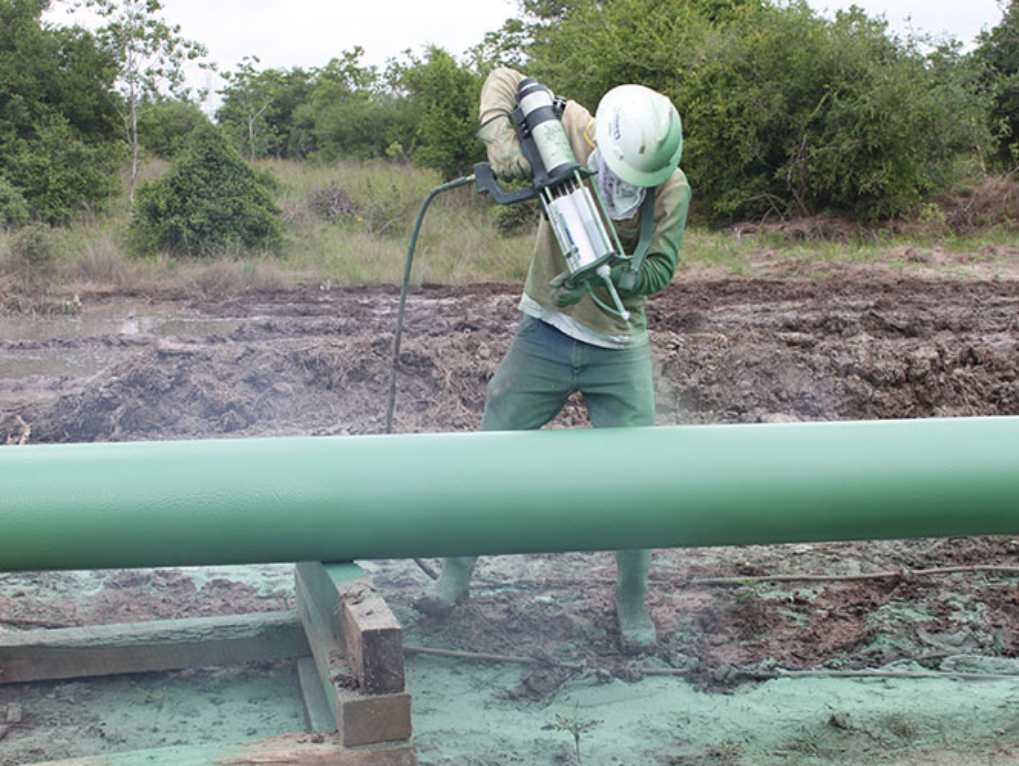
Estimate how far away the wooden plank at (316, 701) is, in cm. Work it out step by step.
Opposite edges: (306, 657), (324, 735)
Actual span ≈ 21.7 cm
Span in the image = √((324 − 306)² + (735 − 657)²) = 80 px
Focal length ≈ 960 px
Depth = focal length × actual span / span in the image = 960 × 21.7 / 80 = 260.4 cm
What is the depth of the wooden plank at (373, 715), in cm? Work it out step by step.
Opposite edges: (336, 718), (411, 718)
Actual span ≈ 17.0 cm
Span in the image = 411 − 336 = 75 px
Depth = focal length × actual span / span in the image = 960 × 17.0 / 75 = 217.6 cm
